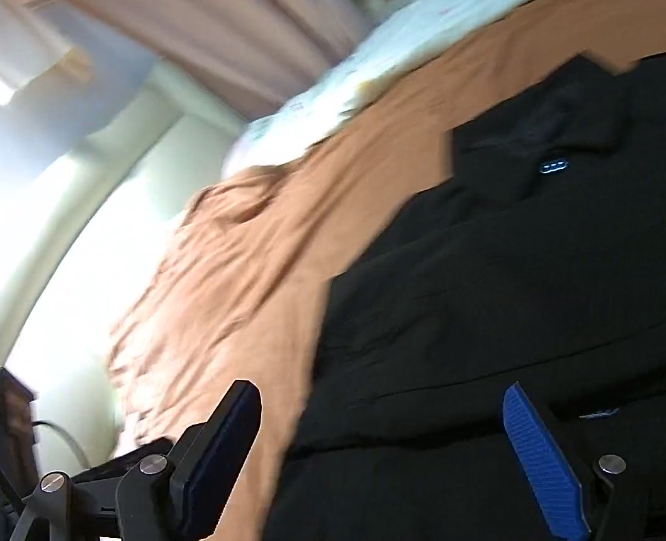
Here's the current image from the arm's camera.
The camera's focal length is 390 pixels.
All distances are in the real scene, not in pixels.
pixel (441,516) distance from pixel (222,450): 16 cm.
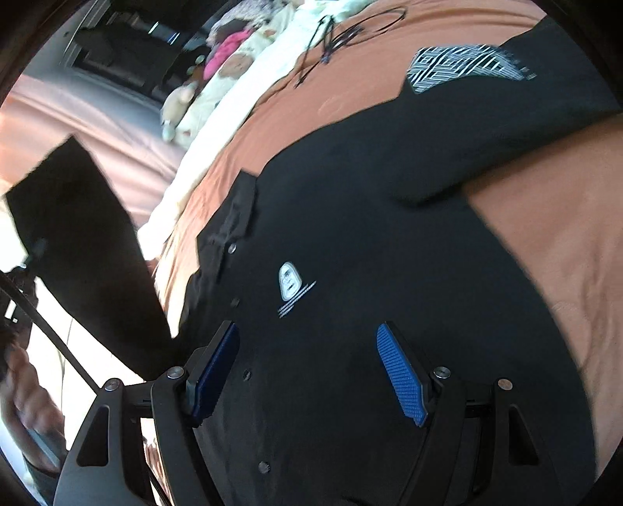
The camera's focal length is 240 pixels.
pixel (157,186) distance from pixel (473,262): 154 cm.
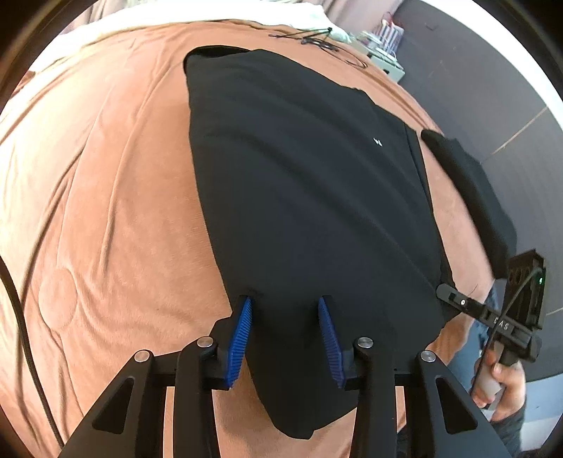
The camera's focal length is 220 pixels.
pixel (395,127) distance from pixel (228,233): 34 cm.
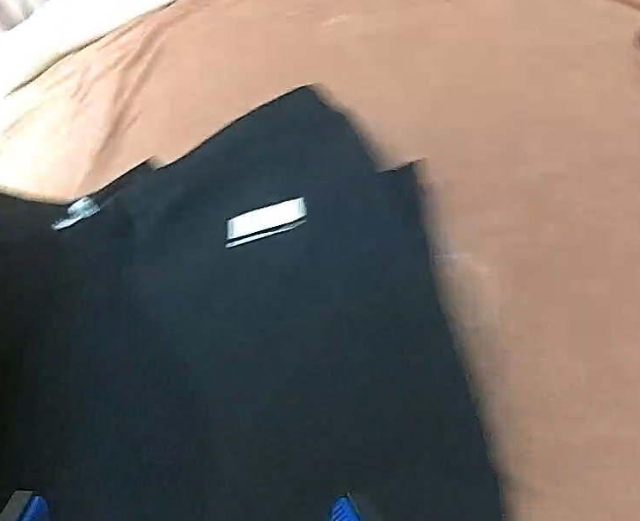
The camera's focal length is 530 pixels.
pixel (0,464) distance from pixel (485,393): 33 cm.
